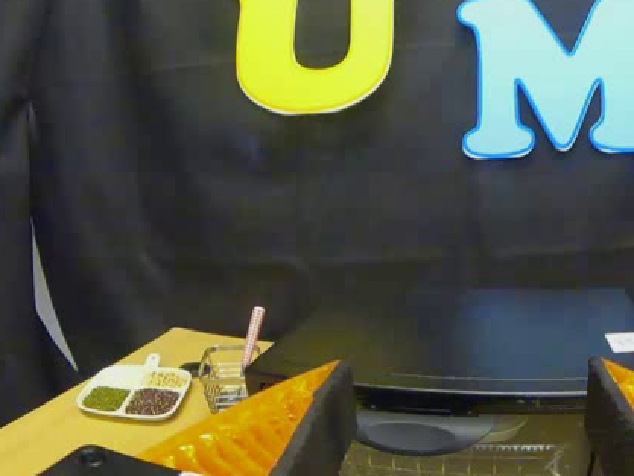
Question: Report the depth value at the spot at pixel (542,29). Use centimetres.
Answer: I'd estimate 69.5 cm.

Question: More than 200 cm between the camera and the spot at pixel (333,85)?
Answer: No.

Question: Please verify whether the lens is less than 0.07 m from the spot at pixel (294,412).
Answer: No.

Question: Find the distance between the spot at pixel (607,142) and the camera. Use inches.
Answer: Roughly 27.4 in from the viewpoint.

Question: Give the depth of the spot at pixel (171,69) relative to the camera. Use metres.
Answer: That's 0.910 m.

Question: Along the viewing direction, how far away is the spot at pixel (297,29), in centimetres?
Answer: About 83.0 cm.

